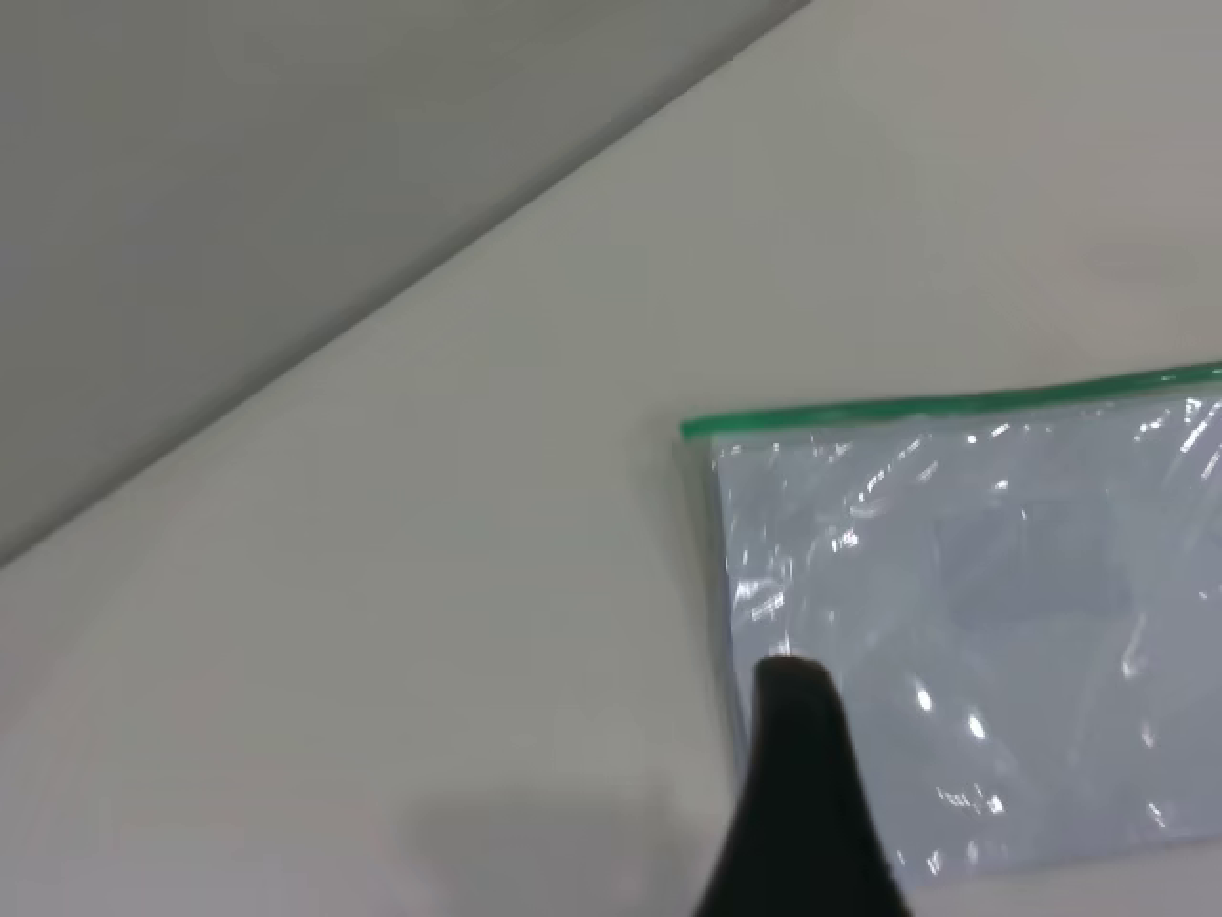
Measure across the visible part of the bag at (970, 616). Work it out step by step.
True size ~ 23.8 cm
Edges: (948, 398), (996, 875)
Size in the image = sqrt((996 - 948)**2 + (875 - 398)**2) = 479 px
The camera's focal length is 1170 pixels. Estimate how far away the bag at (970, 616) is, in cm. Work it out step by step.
Depth = focal length * true size / size in the image = 1170 * 23.8 / 479 = 58.1 cm
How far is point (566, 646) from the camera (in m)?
0.58
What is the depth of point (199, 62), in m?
0.42
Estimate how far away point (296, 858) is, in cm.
54.4
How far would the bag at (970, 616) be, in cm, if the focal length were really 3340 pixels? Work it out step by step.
Depth = focal length * true size / size in the image = 3340 * 23.8 / 479 = 166.0 cm
